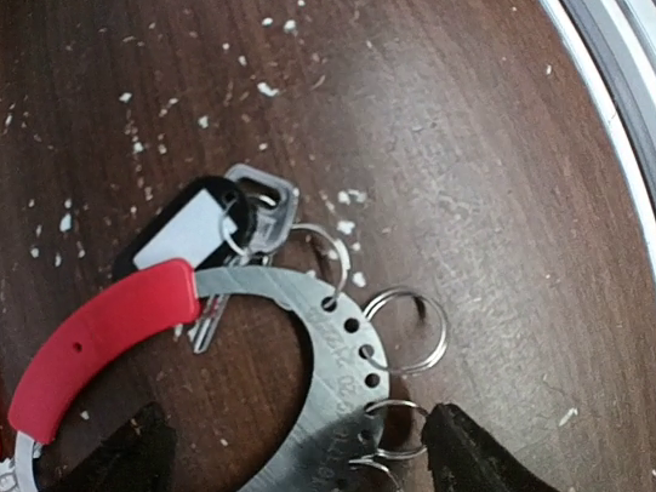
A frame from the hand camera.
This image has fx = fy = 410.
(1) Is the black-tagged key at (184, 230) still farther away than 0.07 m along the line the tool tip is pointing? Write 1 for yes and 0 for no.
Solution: 0
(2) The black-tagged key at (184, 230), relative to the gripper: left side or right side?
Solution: Left, as far as I can tell.
